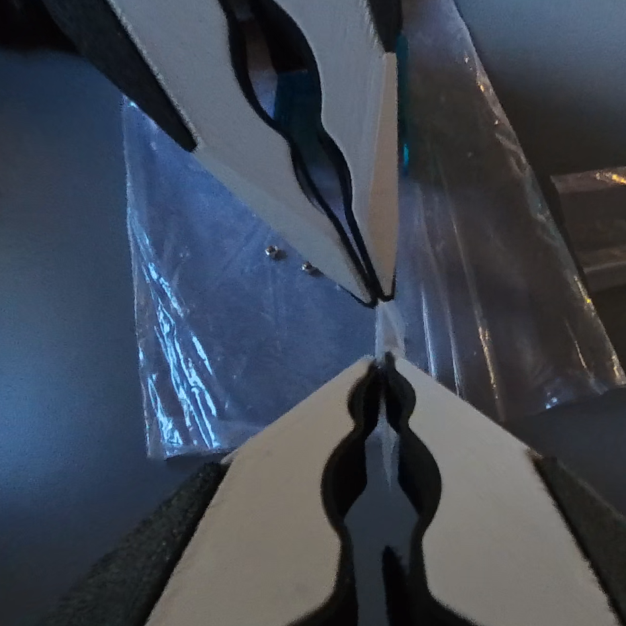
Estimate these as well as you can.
For this image, determine the depth of the point at 429,63. (Unit: cm)
Answer: 28.5
What is the depth value of the point at 532,426, in cm?
Answer: 17.1
Can you tell if the point at 386,21 is more than 10 cm away from the camera?
Answer: yep
Which is the closer of the two, the point at 179,10 or the point at 450,388?
Answer: point at 179,10
Find the distance between the point at 315,69 and the camera. (Unit: cm)
Answer: 15.9
Give the depth of the point at 198,431 relative to the camera. (Unit: cm)
Answer: 19.5
How far is the point at 450,388 away from the point at 315,69, in cm?
Answer: 10.6
